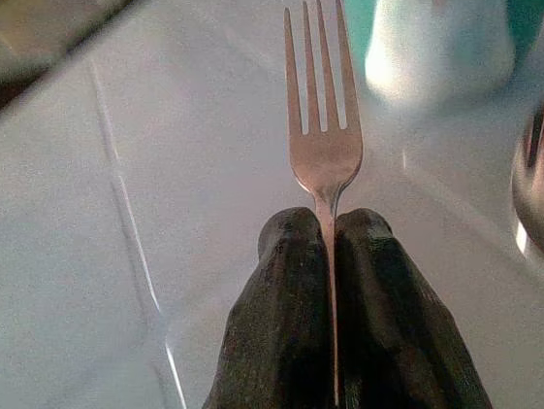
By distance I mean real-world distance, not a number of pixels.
est. distance the spot at pixel [13, 124] to the spot at pixel [75, 363]: 0.234 meters
the fork located at [326, 154] distance from lens: 0.117 meters
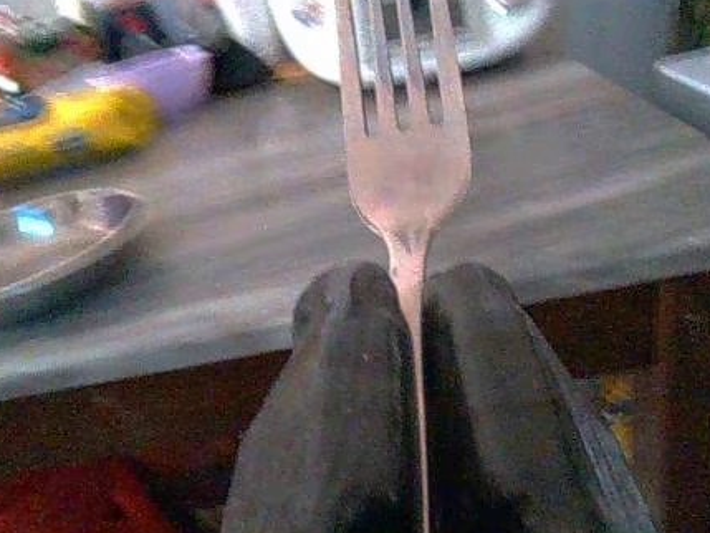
est. distance the metal fork located at [409, 181] to the spot at pixel [252, 204]: 0.350 meters
the spot at pixel [252, 204] distance from lens: 0.457 meters
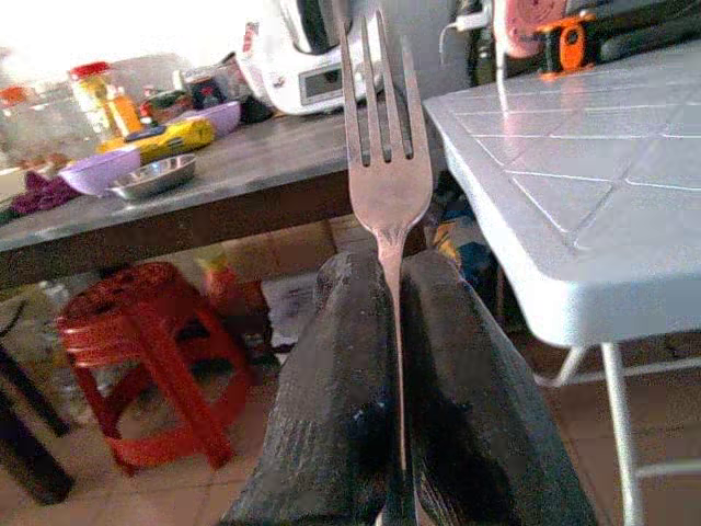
est. distance the silver metal fork located at [378, 164] to the spot at pixel [68, 242]: 0.746 meters
the silver metal fork located at [378, 164] distance from lens: 0.120 meters
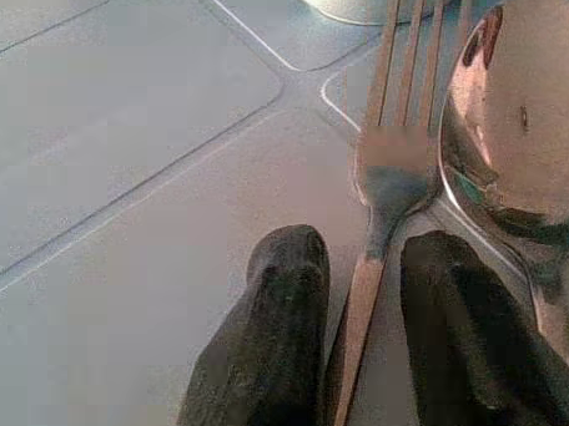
est. distance the spoon located at [539, 113] to the fork located at [389, 163]: 0.034 meters
the fork located at [389, 163] distance from lens: 0.121 meters
